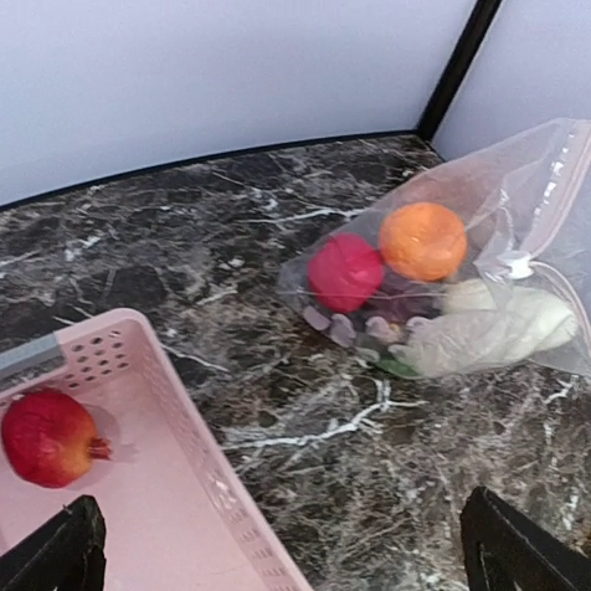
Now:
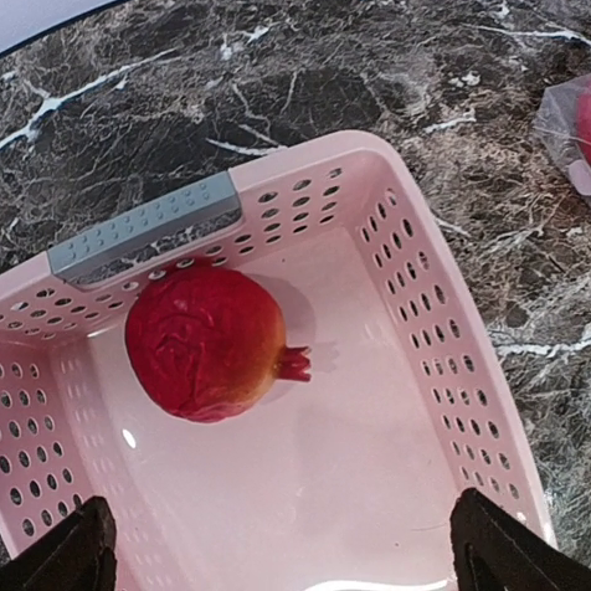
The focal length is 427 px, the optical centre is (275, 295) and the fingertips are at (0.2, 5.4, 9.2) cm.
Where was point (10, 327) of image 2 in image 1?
out of view
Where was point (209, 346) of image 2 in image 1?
[45, 431]
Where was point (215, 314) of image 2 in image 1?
[49, 413]
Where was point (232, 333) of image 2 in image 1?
[59, 423]
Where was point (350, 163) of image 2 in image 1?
[123, 327]
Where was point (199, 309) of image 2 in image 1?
[40, 411]
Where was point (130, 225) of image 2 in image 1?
[3, 361]
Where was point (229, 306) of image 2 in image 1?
[57, 409]
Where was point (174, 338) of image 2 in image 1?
[26, 427]
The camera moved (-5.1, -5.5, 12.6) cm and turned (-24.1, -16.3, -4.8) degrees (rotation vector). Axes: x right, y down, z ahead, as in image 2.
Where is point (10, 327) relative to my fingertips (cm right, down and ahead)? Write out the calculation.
Same point in image 1: out of view, so can't triangulate
Depth by eye ≈ 17.7 cm
Right of the camera ≈ -12.7 cm
Down from the camera ≈ 1.5 cm
From the fingertips = (right, down, depth) - fingertips = (-12.7, 1.5, 17.7) - (0.2, 5.4, 9.2) = (-12.9, -3.9, 8.5) cm
Between the fingers? no
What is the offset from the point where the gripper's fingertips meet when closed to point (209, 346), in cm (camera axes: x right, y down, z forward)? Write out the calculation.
Same point in image 1: (45, 431)
Lens distortion: too large to triangulate
Depth by eye ≈ 16.2 cm
Right of the camera = (x - centre x) × depth / focal length = (209 - 275) × 16.2 / 427 = -2.5 cm
Down from the camera = (y - centre y) × depth / focal length = (346 - 295) × 16.2 / 427 = 1.9 cm
From the fingertips = (right, down, depth) - fingertips = (-2.5, 1.9, 16.2) - (0.2, 5.4, 9.2) = (-2.7, -3.5, 7.0) cm
Between the fingers? no
